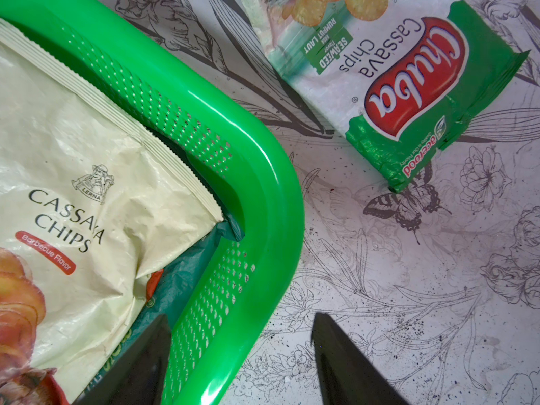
<question>Compute the x-y correction (tool frame, no approach) needed to point the gripper at the green-white Cassava bag near (409, 91). (in inches) Count right and down as positive.</question>
<answer>(6.0, -3.0)</answer>
<question>What's the camera depth reading for the green-white Cassava bag near (409, 91) in inches?</question>
<answer>8.3</answer>
